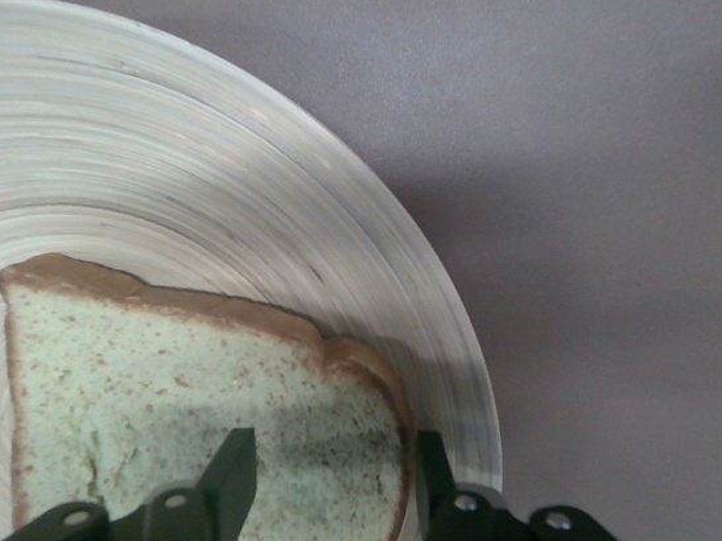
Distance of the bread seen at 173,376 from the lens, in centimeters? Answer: 16.8 cm or so.
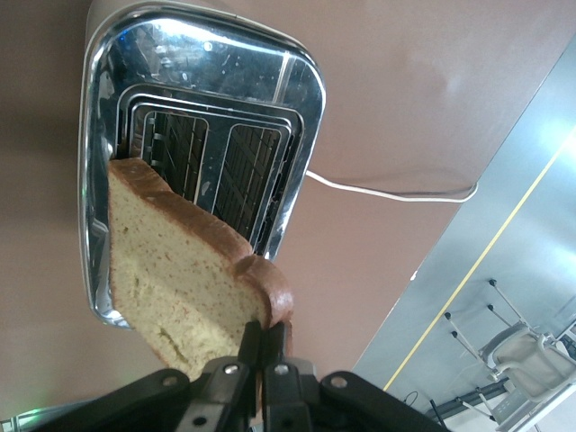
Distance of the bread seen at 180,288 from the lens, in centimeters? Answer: 18.6 cm or so.
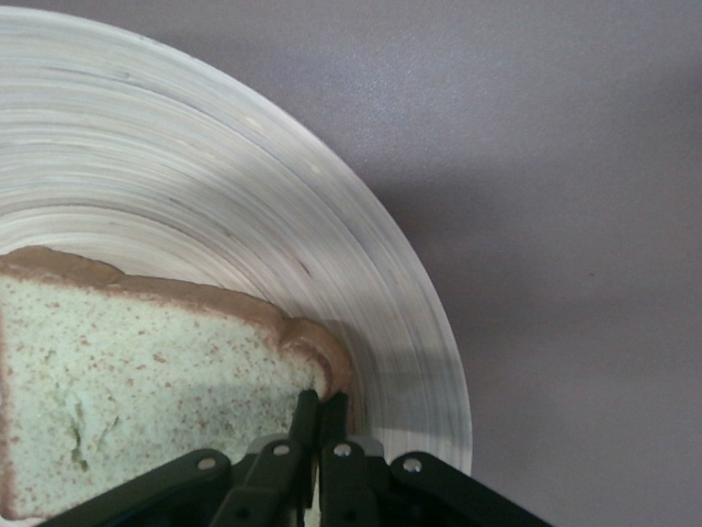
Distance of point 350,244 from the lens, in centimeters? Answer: 14.6 cm or so.
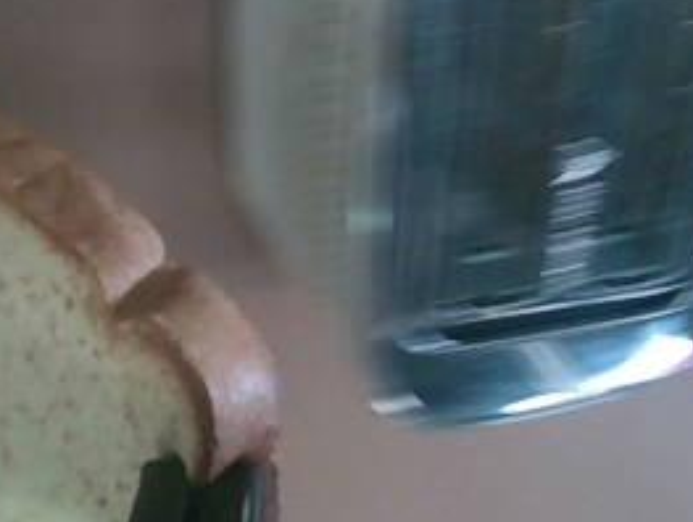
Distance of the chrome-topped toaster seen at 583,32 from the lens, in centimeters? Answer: 31.8 cm or so.
